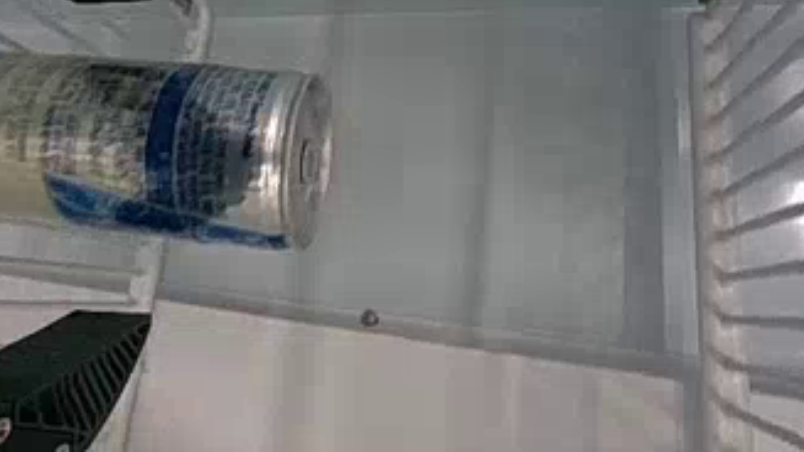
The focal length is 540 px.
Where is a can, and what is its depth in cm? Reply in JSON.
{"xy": [175, 151], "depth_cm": 13.6}
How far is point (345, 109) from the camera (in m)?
0.319
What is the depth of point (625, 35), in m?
0.284
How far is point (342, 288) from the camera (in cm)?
29.6
